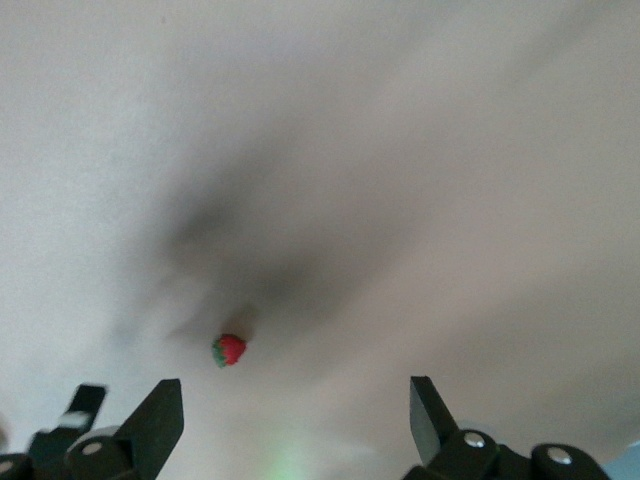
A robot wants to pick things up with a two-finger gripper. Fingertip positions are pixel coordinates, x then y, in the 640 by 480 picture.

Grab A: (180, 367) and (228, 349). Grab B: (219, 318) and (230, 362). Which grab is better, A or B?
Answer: B

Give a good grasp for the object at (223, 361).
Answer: [[204, 350], [254, 330]]

